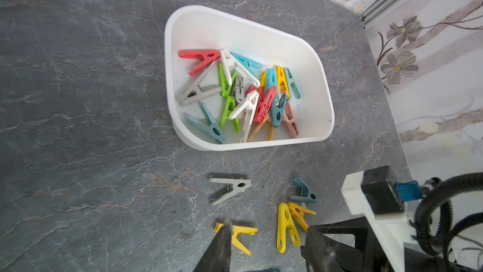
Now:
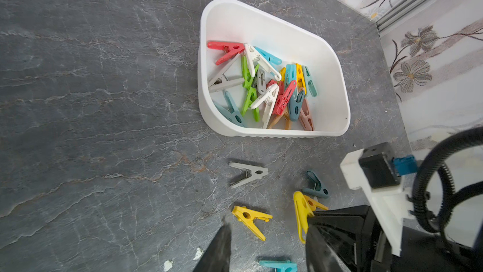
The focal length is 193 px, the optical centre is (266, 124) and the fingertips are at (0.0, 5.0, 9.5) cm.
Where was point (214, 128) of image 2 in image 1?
[189, 144]
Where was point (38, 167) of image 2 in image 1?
out of view
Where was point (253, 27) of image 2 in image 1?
[227, 32]
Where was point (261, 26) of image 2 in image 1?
[236, 30]
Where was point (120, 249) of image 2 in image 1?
out of view
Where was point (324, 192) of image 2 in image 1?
[312, 197]
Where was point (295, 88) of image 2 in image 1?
[277, 93]
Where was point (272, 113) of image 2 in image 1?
[253, 121]
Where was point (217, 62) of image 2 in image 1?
[191, 72]
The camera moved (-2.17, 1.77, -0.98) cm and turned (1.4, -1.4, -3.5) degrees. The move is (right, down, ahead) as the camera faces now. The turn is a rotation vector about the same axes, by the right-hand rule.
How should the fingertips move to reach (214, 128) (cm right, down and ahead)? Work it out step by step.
In image 1: (189, 144)
Lens distortion: small
Without the rotation = (189, 144) rotated by (-1.4, 1.4, 3.5) degrees = (193, 144)
Parallax in x = 193 − 214 = -21 px
Pixels from centre = 193 − 266 = -73 px
Depth = (focal length × move right − pixels from centre × move ahead) ÷ parallax = (193 × (-2.17) − (-73) × (-0.98)) ÷ (-21) = (-418.81 − 71.54) ÷ (-21) = -490.35 ÷ (-21) = 23.4 cm
Right of the camera = (x − centre x) × depth ÷ focal length = (214 − 266) × 23.4 ÷ 193 = -6.3 cm
Down from the camera = (y − centre y) × depth ÷ focal length = (128 − 124) × 23.4 ÷ 193 = 0.5 cm
From the fingertips = (right, down, depth) − fingertips = (-6.3, 0.5, 23.4) − (0.0, 5.0, 9.5) = (-6.3, -4.5, 13.9) cm
Between the fingers? no
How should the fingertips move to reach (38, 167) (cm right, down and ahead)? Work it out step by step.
In image 1: out of view, so can't triangulate
Estimated depth ≈ 16.1 cm
Right of the camera ≈ -19.1 cm
Down from the camera ≈ 3.4 cm
From the fingertips = (right, down, depth) − fingertips = (-19.1, 3.4, 16.1) − (0.0, 5.0, 9.5) = (-19.1, -1.6, 6.6) cm
Between the fingers? no
